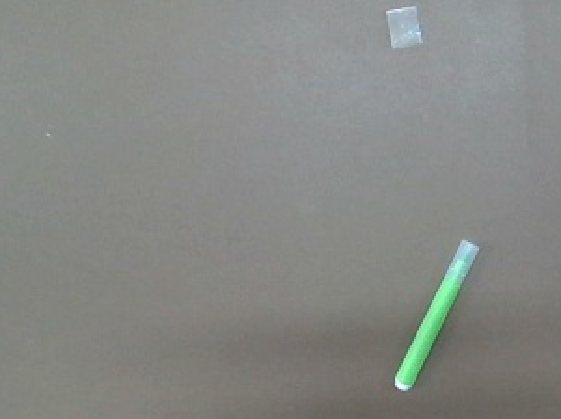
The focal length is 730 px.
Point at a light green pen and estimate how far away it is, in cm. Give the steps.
Position in the image: (448, 291)
Endpoints: (401, 387), (470, 245)
Apparent size = sqrt((470 - 401)^2 + (387 - 245)^2) = 158 px
Actual size ≈ 12.8 cm
Depth = focal length * actual size / apparent size = 730 * 12.8 / 158 = 59.1 cm
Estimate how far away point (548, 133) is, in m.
0.561
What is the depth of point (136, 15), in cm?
57.0
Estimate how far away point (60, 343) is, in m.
0.605
